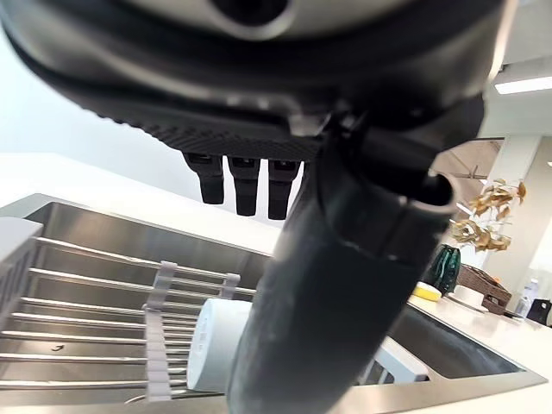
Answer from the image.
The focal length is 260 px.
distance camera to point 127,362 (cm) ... 27.4
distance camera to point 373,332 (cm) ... 6.2
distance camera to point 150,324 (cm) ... 32.1
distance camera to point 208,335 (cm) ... 24.3
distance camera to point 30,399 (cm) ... 15.0
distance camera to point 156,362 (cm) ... 25.9
